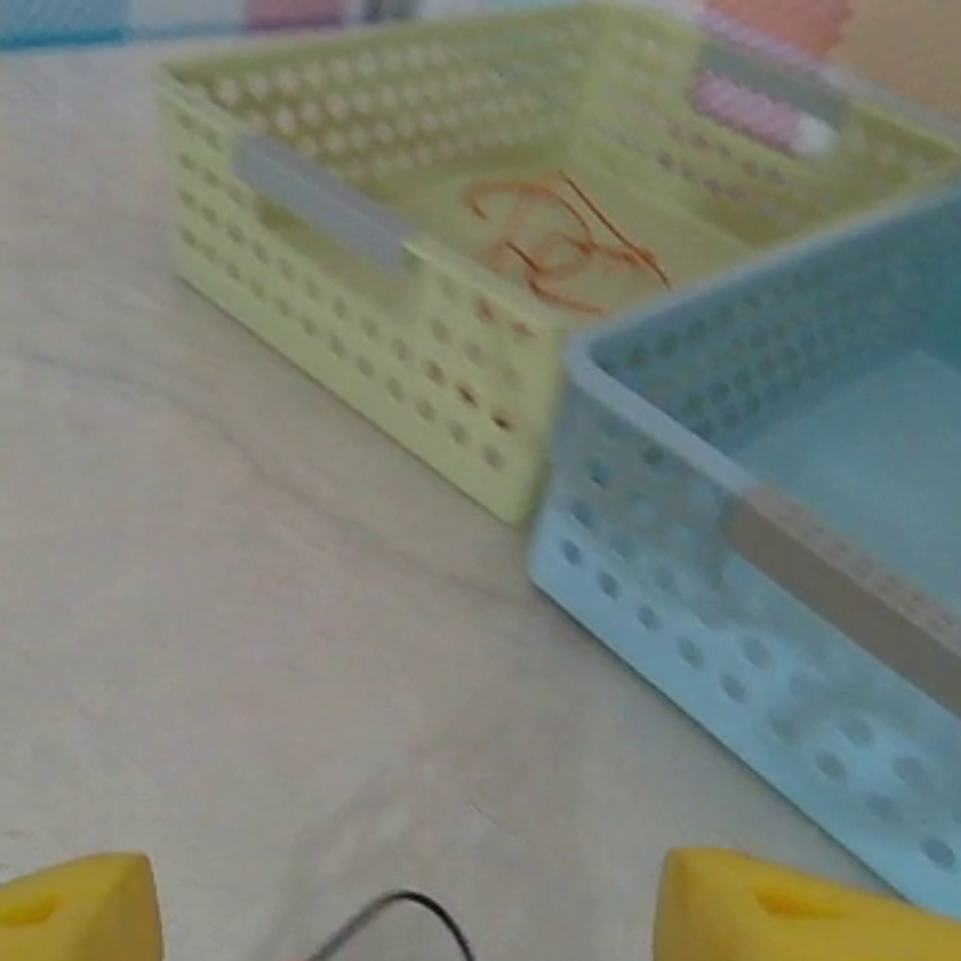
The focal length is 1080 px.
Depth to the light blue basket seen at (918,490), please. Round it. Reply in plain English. Its depth is about 0.40 meters.
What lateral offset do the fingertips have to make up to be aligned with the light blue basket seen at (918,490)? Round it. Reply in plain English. From here, 0.19 meters right.
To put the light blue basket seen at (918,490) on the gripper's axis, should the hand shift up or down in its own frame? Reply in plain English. Go down.
